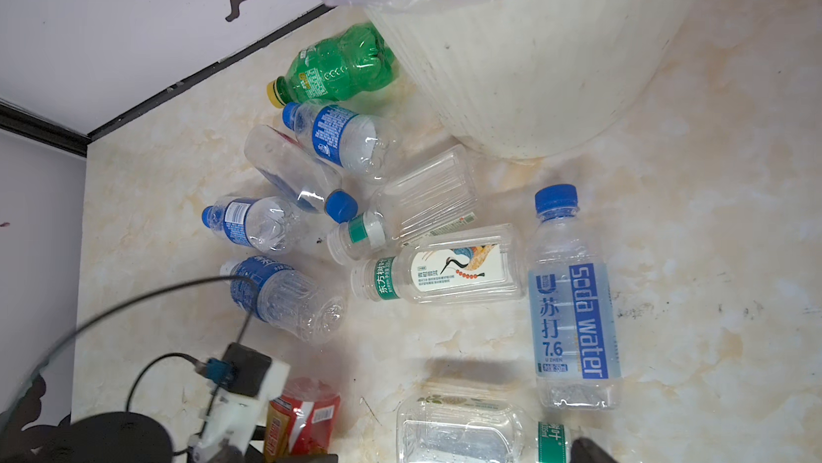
Operator: Once the image is turned upside down by a half-turn rotation, is the blue-labelled bottle seen at 570,294 on the right or left of the green bottle seen at 342,67?
Robot: Left.
Operator: Suppose each object is pasted where the other one was. Is the green bottle seen at 342,67 now to the right or left of the blue-labelled bottle seen at 570,294?
Robot: Right.
Operator: Adding atmospheric haze in post, where far objects fade toward gray, which of the blue-labelled bottle seen at 570,294 or the green bottle seen at 342,67 would keep more of its original color?
Robot: The blue-labelled bottle.
Operator: If the photo is trimmed a little at a time from the bottom, which of the blue-labelled bottle seen at 570,294 or the green bottle seen at 342,67 gets cut off first?
Robot: The blue-labelled bottle.
